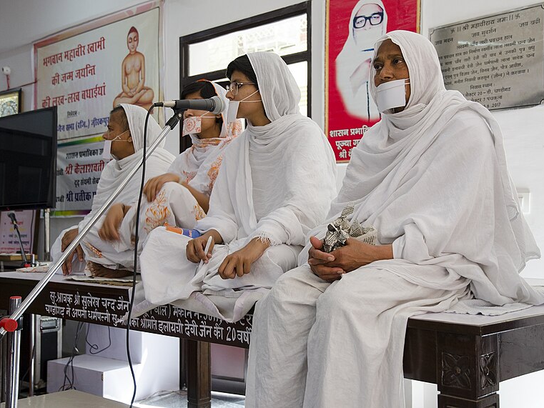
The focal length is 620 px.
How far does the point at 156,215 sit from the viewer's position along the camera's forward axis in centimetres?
306

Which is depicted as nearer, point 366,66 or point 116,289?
point 116,289

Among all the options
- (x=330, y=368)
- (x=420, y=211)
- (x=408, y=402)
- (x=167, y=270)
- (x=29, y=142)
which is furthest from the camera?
(x=29, y=142)

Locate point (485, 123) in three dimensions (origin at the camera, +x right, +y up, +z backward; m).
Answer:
(0.69, 0.26, -2.02)

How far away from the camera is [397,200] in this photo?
6.53 feet

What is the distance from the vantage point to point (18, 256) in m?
5.42

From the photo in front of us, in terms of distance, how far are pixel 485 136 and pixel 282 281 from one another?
31.0 inches

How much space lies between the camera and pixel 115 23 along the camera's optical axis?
5.85 metres

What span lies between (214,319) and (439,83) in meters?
1.20

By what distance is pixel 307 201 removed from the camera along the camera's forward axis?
2525 mm

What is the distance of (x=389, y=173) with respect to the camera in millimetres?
2142

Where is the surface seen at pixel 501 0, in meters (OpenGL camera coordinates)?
(1.25, 1.11, -3.38)

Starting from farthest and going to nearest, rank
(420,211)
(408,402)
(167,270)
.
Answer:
1. (408,402)
2. (167,270)
3. (420,211)

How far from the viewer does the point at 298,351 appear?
184 cm

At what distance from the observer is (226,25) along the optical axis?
4.92 meters

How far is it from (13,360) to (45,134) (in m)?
3.75

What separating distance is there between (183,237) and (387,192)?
97 centimetres

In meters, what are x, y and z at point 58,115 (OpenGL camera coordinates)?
(-2.20, 0.91, -6.43)

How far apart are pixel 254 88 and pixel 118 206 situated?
3.56 feet

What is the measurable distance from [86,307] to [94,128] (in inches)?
134

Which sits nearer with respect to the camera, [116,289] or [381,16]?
[116,289]

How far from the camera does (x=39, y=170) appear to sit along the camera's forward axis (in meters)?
5.34
